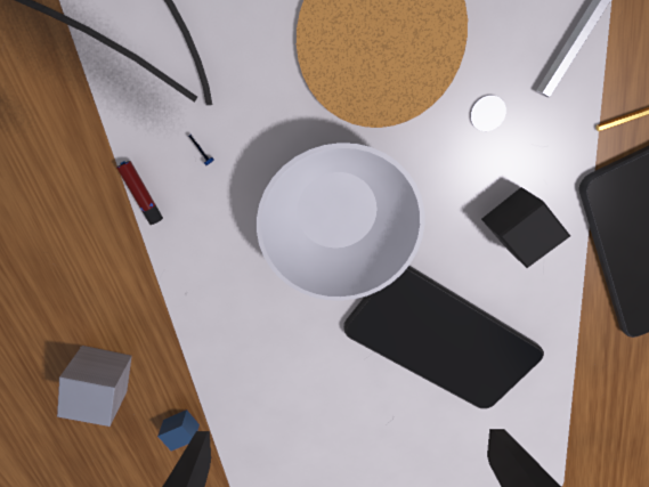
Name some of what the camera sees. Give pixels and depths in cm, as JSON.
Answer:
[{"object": "bowl", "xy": [340, 221], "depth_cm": 32.3}, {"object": "battery", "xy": [139, 192], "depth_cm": 30.0}, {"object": "phone", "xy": [443, 339], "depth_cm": 36.2}, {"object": "bolt", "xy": [202, 152], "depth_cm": 29.8}, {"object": "coaster", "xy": [381, 34], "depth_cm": 27.7}, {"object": "coin", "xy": [487, 113], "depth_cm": 30.1}]

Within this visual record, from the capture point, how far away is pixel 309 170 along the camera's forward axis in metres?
0.30

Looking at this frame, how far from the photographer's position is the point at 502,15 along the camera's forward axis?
0.28 meters

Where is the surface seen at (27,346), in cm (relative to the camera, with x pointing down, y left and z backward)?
(8.3, 24.0, -35.6)

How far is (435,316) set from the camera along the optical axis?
1.160 ft

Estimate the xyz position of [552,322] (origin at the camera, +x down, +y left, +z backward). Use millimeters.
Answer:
(63, -182, -371)

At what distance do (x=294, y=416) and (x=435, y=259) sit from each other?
0.19 m

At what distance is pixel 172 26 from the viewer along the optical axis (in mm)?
272

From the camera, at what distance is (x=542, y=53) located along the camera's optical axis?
0.952ft

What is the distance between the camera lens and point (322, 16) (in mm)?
271

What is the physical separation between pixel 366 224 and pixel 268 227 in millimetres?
72

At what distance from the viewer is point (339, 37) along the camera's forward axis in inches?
10.87

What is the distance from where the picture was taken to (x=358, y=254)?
0.33m
